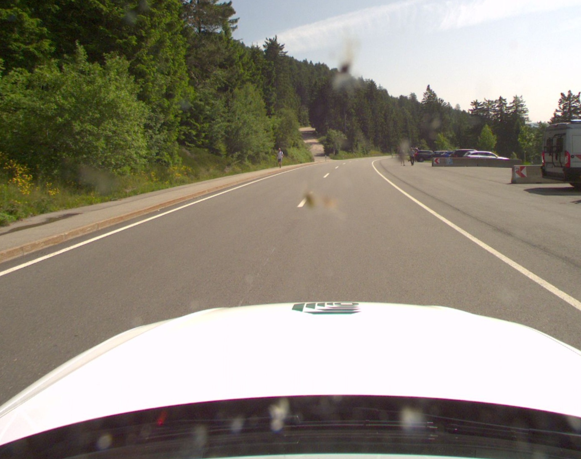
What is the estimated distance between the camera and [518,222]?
8.22 meters

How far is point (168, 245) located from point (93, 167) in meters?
10.5

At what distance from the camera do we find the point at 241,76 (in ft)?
133

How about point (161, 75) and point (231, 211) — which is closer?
point (231, 211)

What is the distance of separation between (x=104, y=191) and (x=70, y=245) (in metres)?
7.88

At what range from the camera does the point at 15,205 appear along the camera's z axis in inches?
418

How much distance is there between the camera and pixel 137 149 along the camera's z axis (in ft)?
54.3

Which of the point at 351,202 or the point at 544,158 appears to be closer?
the point at 351,202

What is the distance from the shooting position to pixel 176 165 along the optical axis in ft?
76.0

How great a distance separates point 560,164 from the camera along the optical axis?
14.3 m

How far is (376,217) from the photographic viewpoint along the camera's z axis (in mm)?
9168

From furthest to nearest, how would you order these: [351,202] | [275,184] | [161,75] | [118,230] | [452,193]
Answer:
[161,75]
[275,184]
[452,193]
[351,202]
[118,230]

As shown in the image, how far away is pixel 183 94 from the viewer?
2810 centimetres

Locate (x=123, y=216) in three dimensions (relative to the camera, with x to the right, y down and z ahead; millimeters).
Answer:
(-3842, -359, 9869)

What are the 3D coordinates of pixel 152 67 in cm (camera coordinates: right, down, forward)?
(-720, -827, 2059)

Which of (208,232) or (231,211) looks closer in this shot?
(208,232)

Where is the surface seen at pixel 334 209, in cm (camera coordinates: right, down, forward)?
(112, -52, 1050)

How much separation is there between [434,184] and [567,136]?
544 centimetres

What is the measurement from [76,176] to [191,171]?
983cm

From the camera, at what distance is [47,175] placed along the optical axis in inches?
515

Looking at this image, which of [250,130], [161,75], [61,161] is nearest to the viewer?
[61,161]

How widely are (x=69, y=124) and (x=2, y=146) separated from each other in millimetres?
2319

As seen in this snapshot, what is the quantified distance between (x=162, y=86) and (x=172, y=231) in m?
14.7
